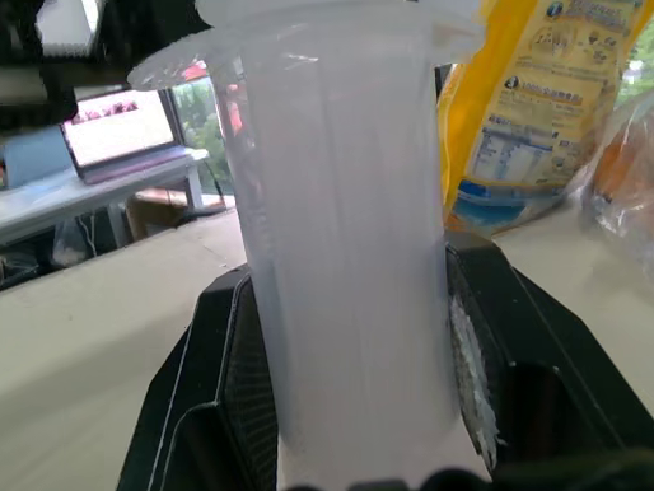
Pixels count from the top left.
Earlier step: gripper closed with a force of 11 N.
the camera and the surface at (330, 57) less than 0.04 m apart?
no
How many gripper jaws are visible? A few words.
Two jaws
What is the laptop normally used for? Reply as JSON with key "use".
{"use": "computing"}
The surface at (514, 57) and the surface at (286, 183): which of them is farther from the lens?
the surface at (514, 57)
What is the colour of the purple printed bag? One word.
Yellow
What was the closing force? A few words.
11 N
